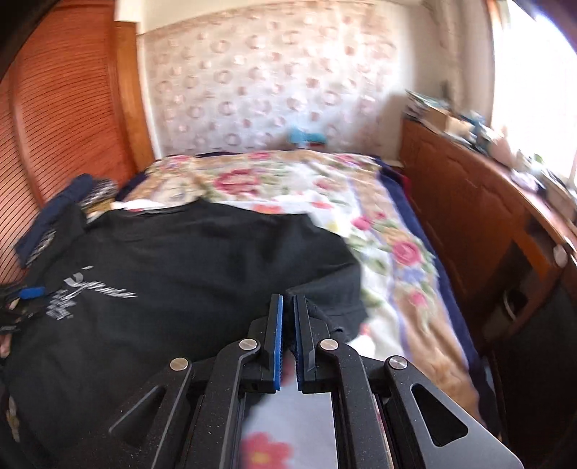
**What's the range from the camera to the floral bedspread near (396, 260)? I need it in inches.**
Approximately 22.5in.

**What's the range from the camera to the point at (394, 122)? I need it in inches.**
Approximately 61.3in.

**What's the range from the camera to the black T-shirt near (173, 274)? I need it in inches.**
Approximately 8.5in.

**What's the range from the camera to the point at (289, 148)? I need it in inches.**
Approximately 66.2in.

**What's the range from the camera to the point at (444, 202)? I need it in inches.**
Approximately 43.0in.

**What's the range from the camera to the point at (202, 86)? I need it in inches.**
Approximately 59.1in.

